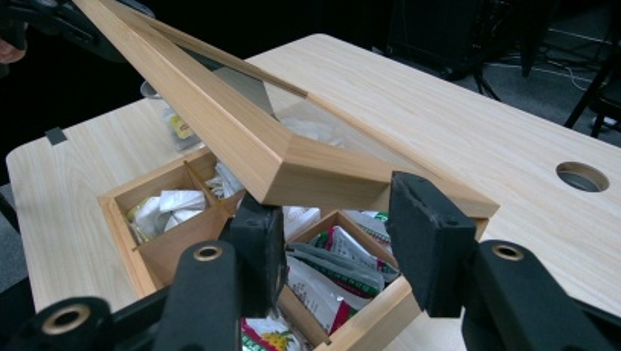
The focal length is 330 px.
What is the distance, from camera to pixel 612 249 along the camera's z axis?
0.307 m

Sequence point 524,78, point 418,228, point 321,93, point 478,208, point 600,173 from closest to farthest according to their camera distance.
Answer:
point 418,228 < point 478,208 < point 600,173 < point 321,93 < point 524,78

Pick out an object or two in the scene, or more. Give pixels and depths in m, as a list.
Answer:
- lid [290,164]: 0.077 m

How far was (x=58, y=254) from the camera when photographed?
0.336 meters

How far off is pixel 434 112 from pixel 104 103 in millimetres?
1163

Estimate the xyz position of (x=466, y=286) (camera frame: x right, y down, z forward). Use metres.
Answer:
(0.033, 0.023, 0.070)

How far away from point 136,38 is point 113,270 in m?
0.247

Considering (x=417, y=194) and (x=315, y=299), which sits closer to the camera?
(x=417, y=194)

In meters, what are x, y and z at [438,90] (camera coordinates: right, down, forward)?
(0.202, -0.134, 0.523)

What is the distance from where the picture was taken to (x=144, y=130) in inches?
19.20

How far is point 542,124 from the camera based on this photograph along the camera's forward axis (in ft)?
1.480

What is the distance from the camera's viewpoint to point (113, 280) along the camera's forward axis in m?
0.310

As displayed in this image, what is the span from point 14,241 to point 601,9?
9.687 ft

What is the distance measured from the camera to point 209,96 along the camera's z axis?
0.098 meters

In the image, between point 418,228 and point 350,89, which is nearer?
point 418,228

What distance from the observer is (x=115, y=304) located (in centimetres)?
29.2

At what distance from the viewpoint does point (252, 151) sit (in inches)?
3.24

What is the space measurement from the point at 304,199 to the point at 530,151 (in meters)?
0.427
